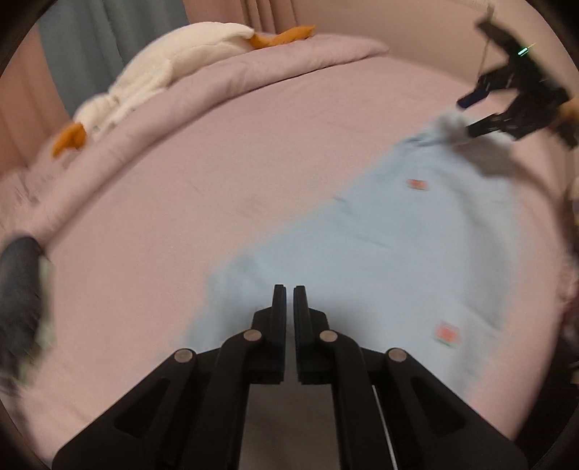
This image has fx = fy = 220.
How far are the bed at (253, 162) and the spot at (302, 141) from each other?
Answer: 7.2 cm
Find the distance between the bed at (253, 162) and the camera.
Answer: 26.2 cm
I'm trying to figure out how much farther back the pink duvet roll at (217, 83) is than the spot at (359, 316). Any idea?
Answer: 23.7 cm
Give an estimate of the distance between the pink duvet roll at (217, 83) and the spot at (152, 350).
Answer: 49.0 cm
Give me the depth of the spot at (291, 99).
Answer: 37.4 cm
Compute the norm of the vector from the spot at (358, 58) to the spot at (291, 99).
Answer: 44.4 cm
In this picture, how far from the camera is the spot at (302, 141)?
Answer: 27.7 cm
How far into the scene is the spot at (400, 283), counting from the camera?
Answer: 15.1 cm
